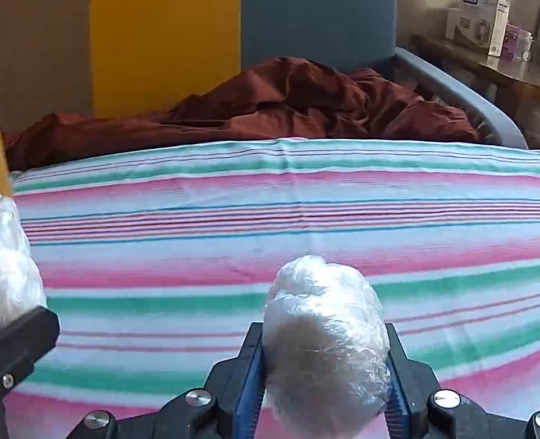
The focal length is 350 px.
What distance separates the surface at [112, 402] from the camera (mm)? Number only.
130
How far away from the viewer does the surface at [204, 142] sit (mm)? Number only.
339
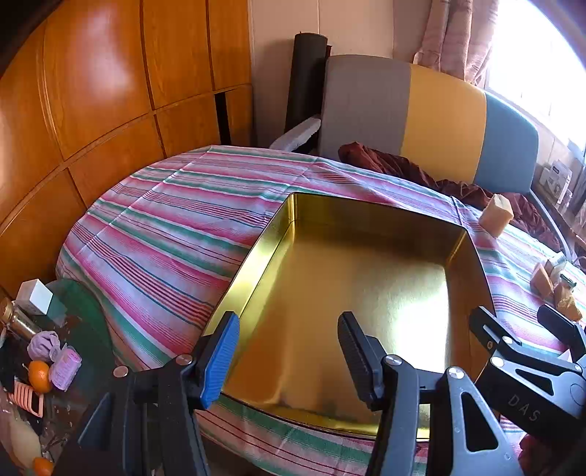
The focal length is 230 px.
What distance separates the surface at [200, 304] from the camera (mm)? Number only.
249
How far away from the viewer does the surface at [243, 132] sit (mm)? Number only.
1139
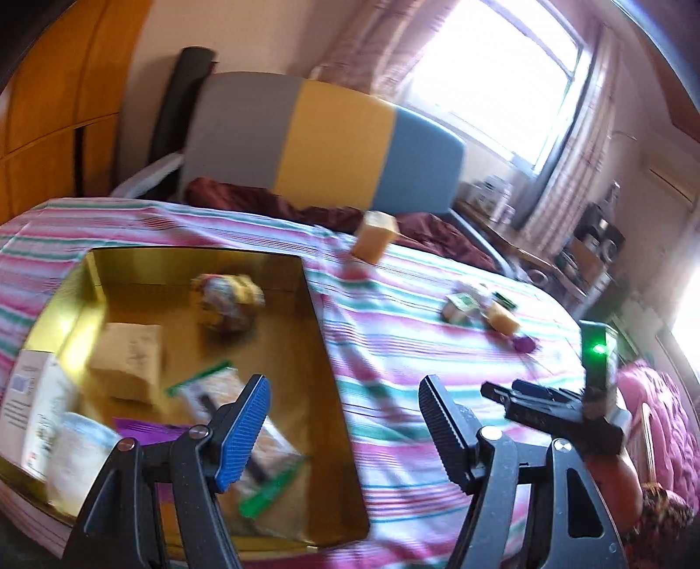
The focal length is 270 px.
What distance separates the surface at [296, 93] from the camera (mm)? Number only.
739
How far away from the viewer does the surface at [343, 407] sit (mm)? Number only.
168
